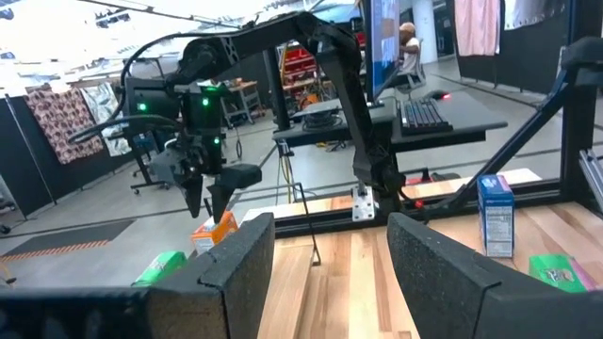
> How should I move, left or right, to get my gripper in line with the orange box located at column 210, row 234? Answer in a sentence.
Relative to the end effector, the orange box located at column 210, row 234 falls on the left.
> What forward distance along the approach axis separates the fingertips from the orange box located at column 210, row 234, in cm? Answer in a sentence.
Moving straight along its axis, the tool tip reaches the level of the orange box located at column 210, row 234 after 33.0 centimeters.
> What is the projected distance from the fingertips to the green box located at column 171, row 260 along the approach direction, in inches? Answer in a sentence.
Ignoring sideways offset, the green box located at column 171, row 260 is ahead of the fingertips along the gripper's axis by 10.5 inches.
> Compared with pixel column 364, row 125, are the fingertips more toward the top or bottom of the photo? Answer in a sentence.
The fingertips are nearer the bottom of the photo than pixel column 364, row 125.
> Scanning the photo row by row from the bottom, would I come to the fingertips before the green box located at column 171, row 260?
No.
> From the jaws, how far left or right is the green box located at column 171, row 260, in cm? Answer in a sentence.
Lining my fingers up with the green box located at column 171, row 260 takes a sideways move of 20.1 centimeters left.
